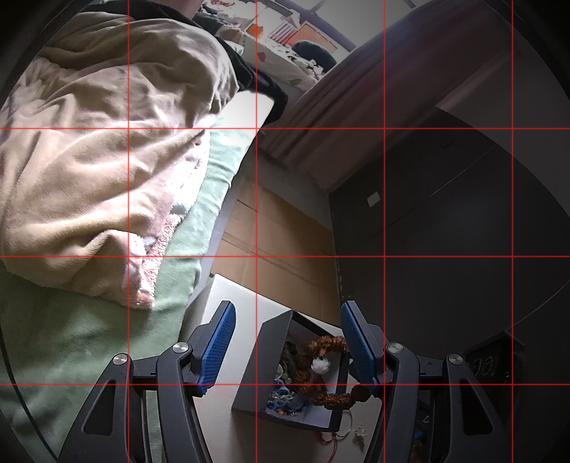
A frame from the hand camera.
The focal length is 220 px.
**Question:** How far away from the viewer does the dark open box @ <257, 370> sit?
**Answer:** 194 millimetres.

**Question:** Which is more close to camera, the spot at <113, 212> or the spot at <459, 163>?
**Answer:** The spot at <113, 212>.

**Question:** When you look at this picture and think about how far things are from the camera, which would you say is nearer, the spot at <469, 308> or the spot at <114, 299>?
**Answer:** The spot at <114, 299>.

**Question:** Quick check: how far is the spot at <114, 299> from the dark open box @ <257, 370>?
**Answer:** 156 millimetres.

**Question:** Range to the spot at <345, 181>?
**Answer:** 1630 millimetres.

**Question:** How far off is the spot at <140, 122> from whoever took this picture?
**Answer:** 199 millimetres.

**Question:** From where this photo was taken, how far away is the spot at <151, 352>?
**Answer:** 166 millimetres.

